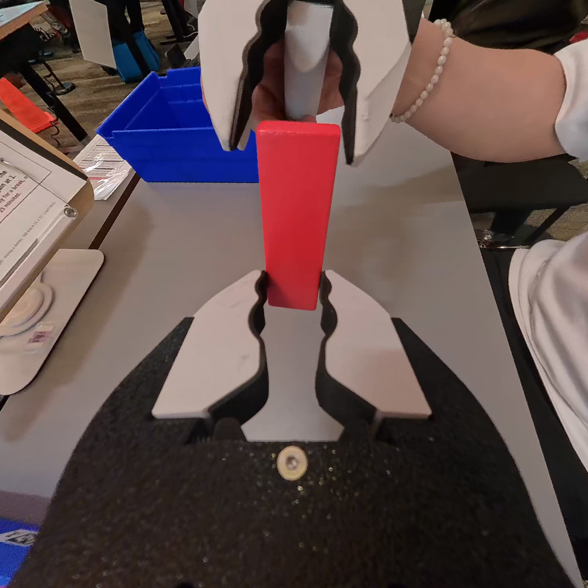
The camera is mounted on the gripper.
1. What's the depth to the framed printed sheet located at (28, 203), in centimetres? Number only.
28.2
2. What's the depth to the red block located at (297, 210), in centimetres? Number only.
10.4
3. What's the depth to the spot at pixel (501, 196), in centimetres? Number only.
39.5
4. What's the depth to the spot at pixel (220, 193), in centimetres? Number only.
44.5
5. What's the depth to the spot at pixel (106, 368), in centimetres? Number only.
30.9
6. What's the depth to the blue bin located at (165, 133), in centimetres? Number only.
37.7
